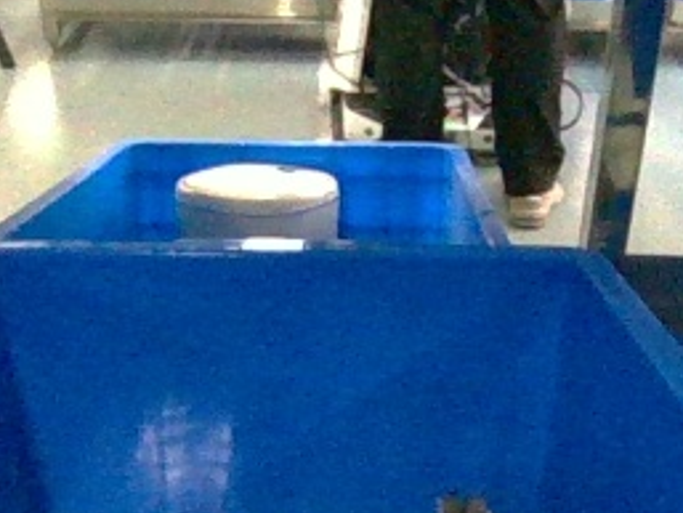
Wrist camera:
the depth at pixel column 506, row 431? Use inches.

Approximately 24.8 in.

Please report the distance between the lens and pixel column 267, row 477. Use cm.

It's 64.0 cm away.

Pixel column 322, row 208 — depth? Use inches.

Around 37.3 in.

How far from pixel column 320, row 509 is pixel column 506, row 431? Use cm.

About 12.2 cm apart.

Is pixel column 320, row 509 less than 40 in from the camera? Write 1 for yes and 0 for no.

1

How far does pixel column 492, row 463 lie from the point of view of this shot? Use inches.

Depth: 25.0 in.

